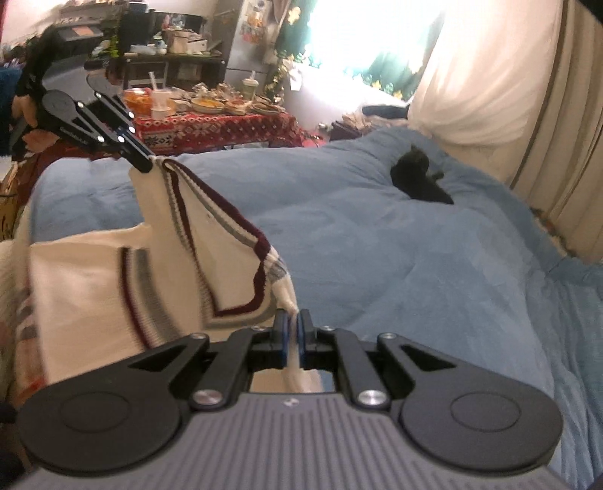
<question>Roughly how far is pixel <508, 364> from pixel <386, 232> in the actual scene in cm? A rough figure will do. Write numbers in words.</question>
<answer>Thirty-nine centimetres.</answer>
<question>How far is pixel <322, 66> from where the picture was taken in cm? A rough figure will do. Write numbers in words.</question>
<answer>Two hundred one centimetres.</answer>
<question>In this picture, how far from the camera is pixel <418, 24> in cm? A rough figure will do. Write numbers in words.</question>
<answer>One hundred twenty-nine centimetres.</answer>
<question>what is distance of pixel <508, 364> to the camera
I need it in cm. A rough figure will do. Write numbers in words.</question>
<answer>Thirty-two centimetres.</answer>
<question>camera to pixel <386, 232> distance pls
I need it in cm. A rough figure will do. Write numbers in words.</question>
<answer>Sixty-two centimetres.</answer>
